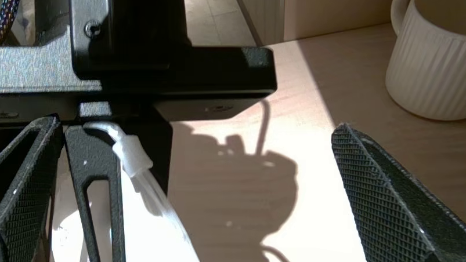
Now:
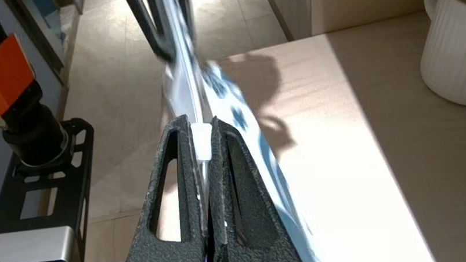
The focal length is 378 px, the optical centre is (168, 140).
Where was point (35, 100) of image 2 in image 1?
out of view
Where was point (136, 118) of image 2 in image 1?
hidden
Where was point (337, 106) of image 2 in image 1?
[307, 114]
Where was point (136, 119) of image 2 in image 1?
hidden
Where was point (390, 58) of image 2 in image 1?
[358, 68]
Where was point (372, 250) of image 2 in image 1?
[340, 257]
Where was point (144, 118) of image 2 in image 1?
hidden
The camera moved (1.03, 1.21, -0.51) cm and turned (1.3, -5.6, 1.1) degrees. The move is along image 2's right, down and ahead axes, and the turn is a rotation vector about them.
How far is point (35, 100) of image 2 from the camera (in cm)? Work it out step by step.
Match in image 1: out of view, so can't triangulate
Depth ≈ 57.0 cm
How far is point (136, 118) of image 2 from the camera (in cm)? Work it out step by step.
Match in image 1: hidden, so can't triangulate
Depth ≈ 172.5 cm
